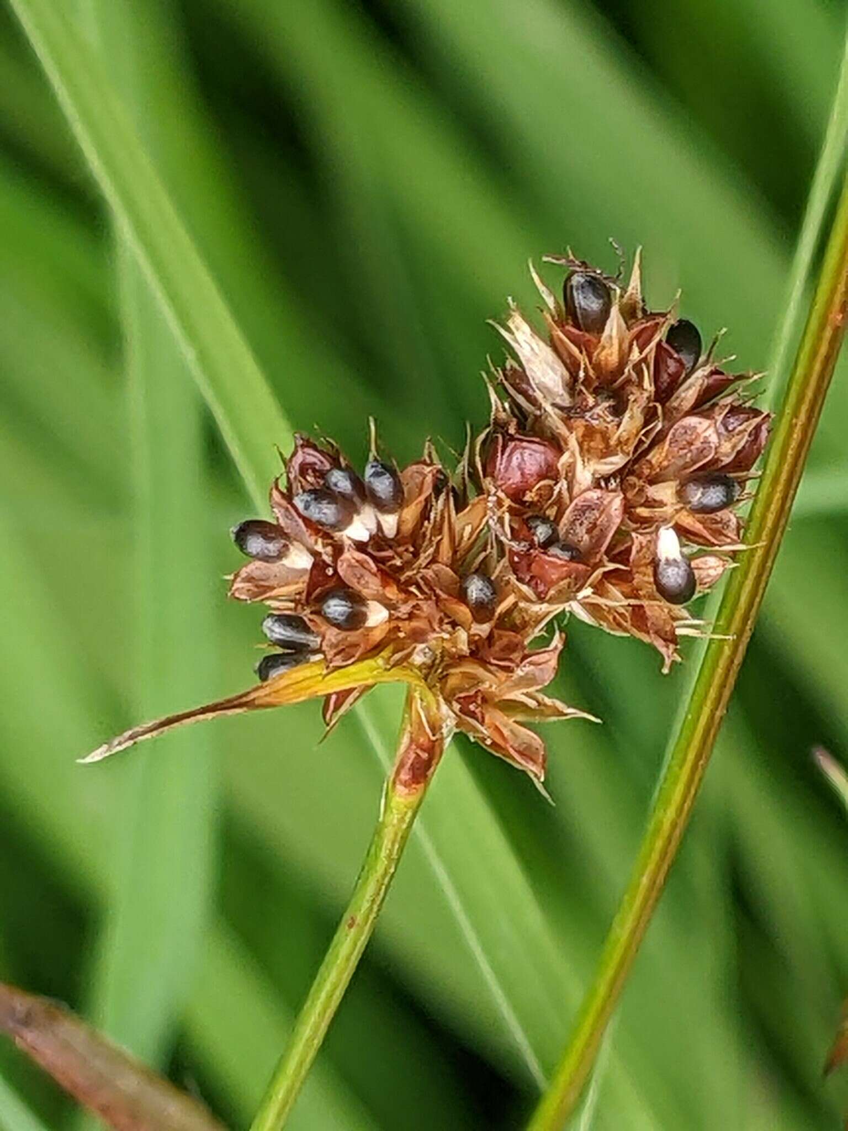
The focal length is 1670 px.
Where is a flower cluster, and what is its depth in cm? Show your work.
Position in the image: (508, 527)
Edge pixels: (96, 753), (747, 378)
Size in pixels = sqrt((747 - 96)**2 + (753 - 378)**2) = 751 px
True size ~ 1.5 cm
Depth = focal length * true size / size in pixels = 1670 * 1.5 / 751 = 3.3 cm
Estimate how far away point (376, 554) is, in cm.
3.4
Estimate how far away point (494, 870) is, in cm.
4.4
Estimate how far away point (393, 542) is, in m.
0.034
